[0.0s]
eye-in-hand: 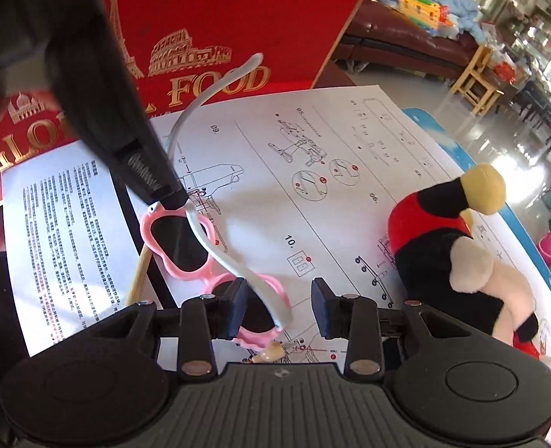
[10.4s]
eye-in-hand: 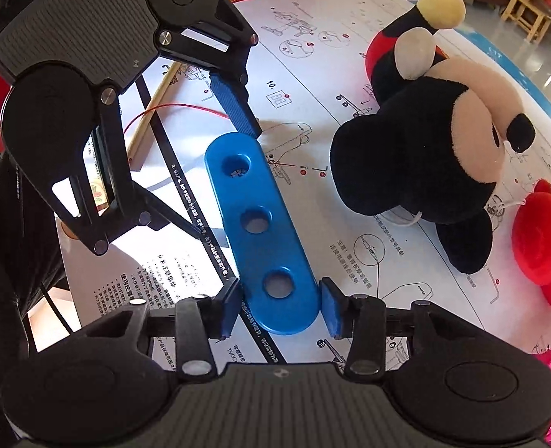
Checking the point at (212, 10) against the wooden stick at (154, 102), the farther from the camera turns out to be the wooden stick at (154, 102).
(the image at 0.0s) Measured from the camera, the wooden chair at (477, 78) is 70.4 inches away.
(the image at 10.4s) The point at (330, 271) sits 6.8 inches from the camera.
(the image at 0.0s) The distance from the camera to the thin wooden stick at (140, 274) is 6.9 inches.
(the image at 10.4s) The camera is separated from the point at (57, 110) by 3.2 inches.
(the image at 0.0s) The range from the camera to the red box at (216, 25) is 8.0 inches.
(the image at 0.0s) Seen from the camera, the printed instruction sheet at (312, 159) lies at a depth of 11.0 inches.
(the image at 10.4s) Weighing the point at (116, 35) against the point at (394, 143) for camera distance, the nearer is the point at (116, 35).
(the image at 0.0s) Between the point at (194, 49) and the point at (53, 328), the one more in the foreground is the point at (53, 328).
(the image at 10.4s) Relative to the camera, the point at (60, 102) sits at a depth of 3.2 inches.
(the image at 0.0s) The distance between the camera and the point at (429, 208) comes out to 7.7 inches.
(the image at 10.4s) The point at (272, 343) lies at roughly 6.2 inches from the camera.
